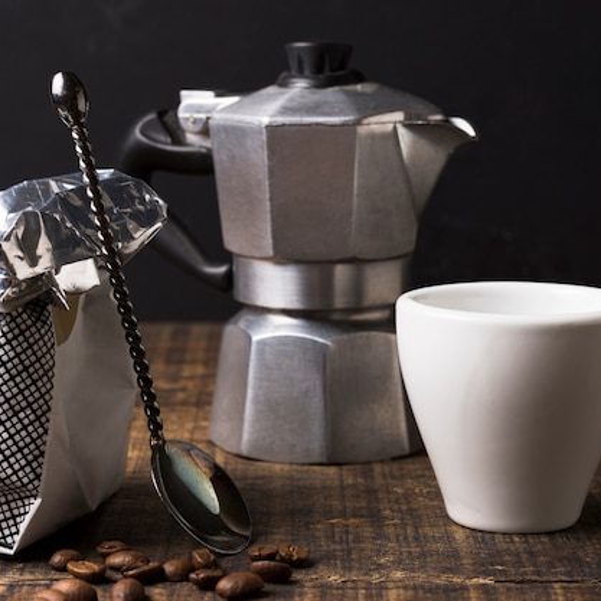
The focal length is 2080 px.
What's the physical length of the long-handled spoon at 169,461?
13.7 centimeters

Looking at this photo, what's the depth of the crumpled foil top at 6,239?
52.4 centimeters

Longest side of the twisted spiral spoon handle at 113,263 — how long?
10.3 centimeters

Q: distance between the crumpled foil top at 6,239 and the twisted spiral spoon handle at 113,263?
4.0 centimeters

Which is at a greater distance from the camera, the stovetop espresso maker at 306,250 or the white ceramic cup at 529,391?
the stovetop espresso maker

